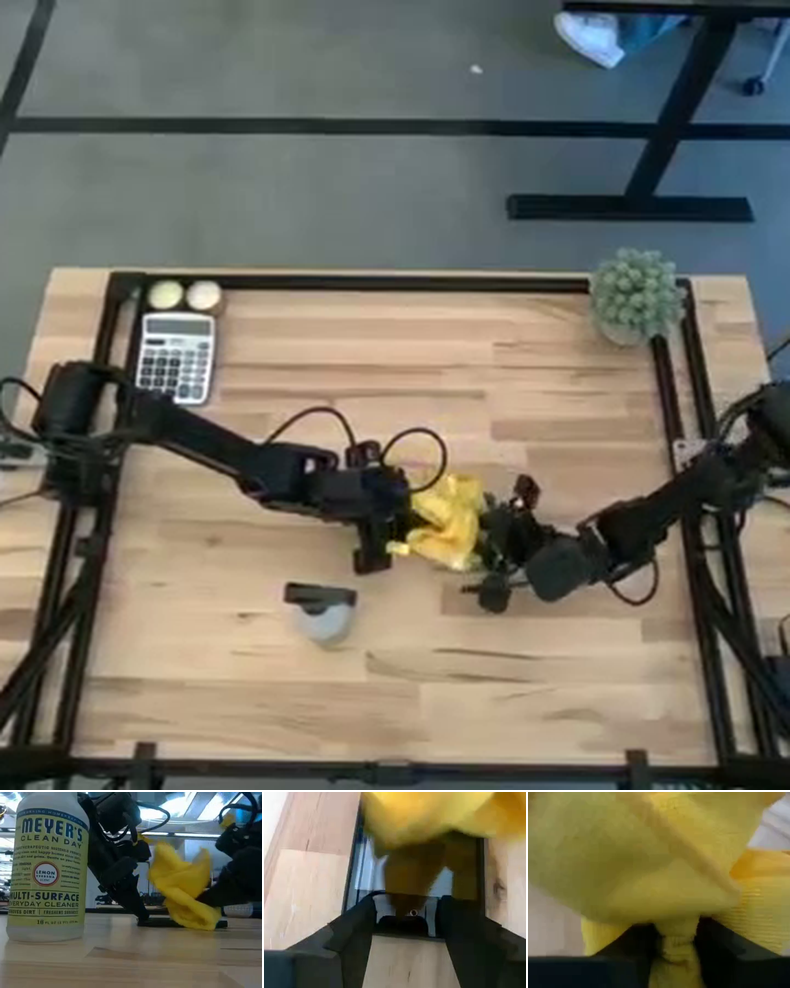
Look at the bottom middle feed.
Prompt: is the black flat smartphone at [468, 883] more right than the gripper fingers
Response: yes

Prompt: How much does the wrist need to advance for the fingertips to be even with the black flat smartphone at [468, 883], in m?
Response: 0.019

